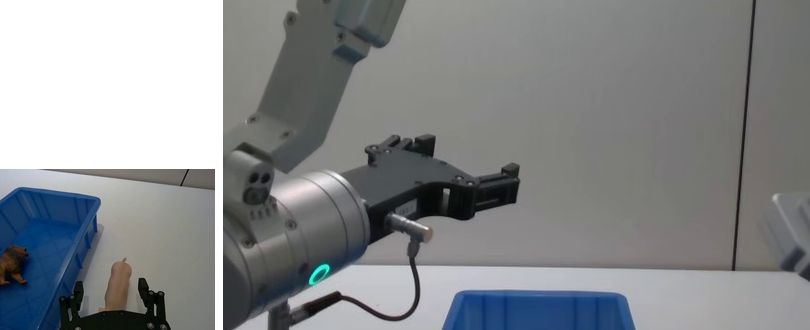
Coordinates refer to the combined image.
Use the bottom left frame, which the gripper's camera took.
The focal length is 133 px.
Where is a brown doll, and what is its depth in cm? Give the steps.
Position in the image: (12, 263)
Endpoints: (14, 245), (14, 279)
Apparent size = 279 - 245 = 34 px
Real size ~ 5.6 cm
Depth = focal length * real size / apparent size = 133 * 5.6 / 34 = 21.9 cm
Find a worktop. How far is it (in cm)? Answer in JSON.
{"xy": [161, 229], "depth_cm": 30.5}
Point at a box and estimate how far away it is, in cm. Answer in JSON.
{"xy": [91, 201], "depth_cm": 24.8}
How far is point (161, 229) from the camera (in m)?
0.304
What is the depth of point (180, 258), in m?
0.256
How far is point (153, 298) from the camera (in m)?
0.144
